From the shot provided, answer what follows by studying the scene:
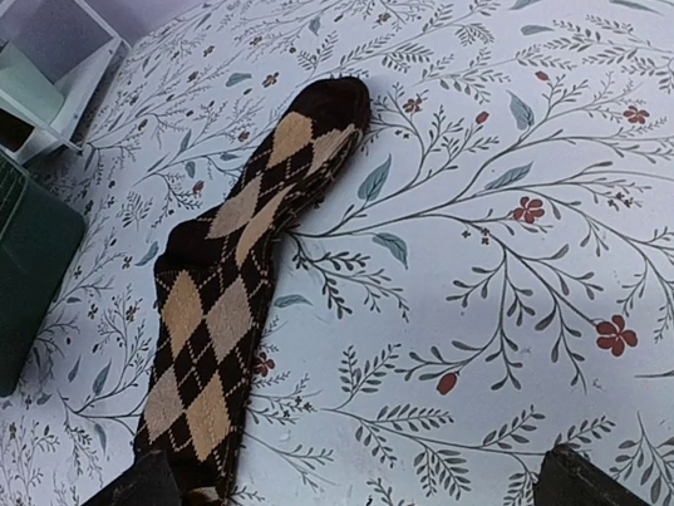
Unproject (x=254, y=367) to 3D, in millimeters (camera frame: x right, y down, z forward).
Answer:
(-46, 63, 230)

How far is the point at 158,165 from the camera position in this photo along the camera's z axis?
14.27 inches

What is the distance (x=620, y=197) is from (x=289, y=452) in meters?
0.210

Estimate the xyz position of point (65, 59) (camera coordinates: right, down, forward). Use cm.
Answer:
(-47.0, -33.4, 58.7)

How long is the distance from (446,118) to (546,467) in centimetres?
20.6

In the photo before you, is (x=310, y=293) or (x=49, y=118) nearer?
(x=310, y=293)

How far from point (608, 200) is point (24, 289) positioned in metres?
0.462

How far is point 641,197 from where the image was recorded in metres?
0.173

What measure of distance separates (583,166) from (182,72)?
41.3 centimetres

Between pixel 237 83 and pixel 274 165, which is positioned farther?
pixel 237 83

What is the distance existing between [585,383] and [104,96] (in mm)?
641

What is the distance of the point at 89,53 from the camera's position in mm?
577

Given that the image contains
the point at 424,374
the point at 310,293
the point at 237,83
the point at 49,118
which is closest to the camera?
the point at 424,374

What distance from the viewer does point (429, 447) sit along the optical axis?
0.568ft

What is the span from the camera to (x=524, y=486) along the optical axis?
14.8 cm

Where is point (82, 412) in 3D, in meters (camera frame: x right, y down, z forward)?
(-0.202, 0.124, 0.281)

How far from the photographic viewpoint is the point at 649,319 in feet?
0.497

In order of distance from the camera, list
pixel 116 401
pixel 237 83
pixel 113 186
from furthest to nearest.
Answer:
pixel 113 186 → pixel 237 83 → pixel 116 401

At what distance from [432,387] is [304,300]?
86 mm

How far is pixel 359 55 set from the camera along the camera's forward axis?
11.97 inches

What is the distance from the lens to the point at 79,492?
25.1 cm

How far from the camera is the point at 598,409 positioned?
0.485 ft

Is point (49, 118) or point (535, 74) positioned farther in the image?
point (49, 118)
